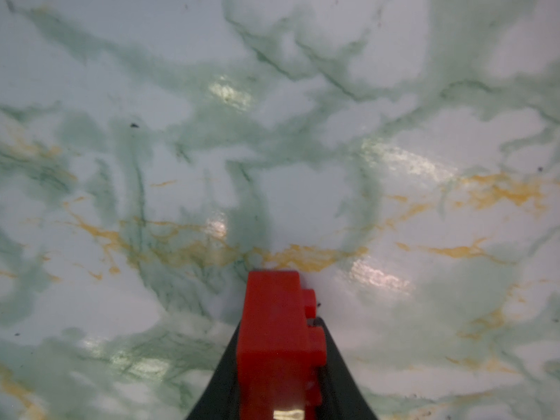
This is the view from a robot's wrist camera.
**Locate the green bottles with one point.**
Can't see any green bottles.

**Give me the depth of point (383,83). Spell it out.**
Seven centimetres.

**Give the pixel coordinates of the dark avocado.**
Not found.

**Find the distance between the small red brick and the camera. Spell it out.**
Seven centimetres.

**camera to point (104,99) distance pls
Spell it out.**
Seven centimetres.

